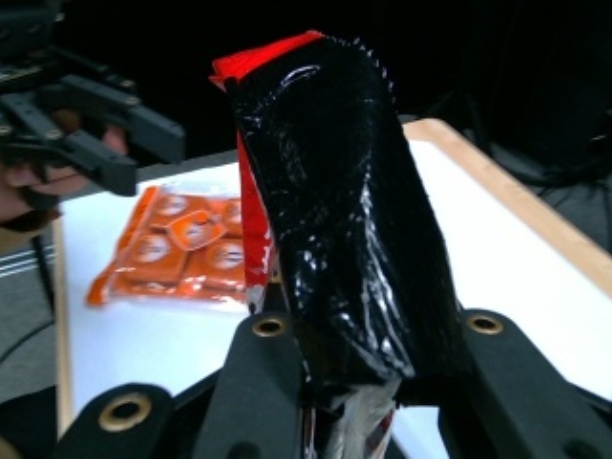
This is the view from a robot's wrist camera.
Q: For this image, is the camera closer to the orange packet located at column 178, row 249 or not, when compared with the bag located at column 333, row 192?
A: no
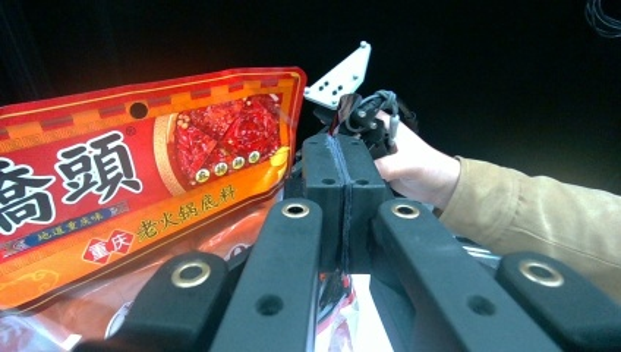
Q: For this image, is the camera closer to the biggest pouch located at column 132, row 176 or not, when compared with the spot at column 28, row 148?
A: no
